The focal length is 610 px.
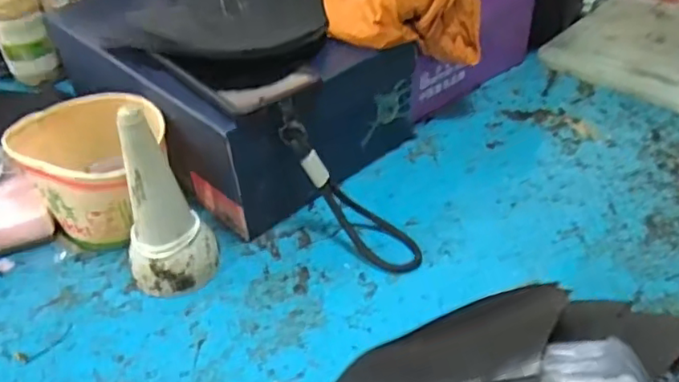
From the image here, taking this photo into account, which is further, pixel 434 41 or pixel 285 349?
pixel 434 41

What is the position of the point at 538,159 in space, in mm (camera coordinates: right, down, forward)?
(188, -30, 579)

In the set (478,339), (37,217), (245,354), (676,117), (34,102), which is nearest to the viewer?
(478,339)

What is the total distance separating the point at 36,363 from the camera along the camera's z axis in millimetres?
433

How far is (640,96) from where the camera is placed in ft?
2.097

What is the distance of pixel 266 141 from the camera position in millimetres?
474

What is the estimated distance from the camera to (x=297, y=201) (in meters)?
0.518

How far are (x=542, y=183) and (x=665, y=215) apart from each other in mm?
102

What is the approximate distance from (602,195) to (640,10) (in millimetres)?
367

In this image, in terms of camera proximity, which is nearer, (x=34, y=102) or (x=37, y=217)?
(x=37, y=217)

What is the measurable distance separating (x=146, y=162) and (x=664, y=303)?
15.08 inches

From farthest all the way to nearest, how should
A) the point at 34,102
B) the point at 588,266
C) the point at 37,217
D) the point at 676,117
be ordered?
the point at 34,102 > the point at 676,117 > the point at 37,217 > the point at 588,266

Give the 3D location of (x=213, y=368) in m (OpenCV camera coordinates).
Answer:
(-0.087, 0.122, 0.420)

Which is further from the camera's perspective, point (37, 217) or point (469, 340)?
point (37, 217)

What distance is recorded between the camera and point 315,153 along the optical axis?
0.478 meters

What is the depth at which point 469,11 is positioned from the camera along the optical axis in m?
0.597

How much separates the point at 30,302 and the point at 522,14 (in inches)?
22.47

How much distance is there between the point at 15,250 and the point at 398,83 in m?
0.364

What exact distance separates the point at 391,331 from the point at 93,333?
22.0 centimetres

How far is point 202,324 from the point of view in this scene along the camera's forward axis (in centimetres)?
45.1

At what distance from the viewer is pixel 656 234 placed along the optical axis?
49.3 cm

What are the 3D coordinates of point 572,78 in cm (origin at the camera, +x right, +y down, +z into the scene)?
(26.1, -12.6, 68.3)

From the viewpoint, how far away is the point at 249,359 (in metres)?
0.424
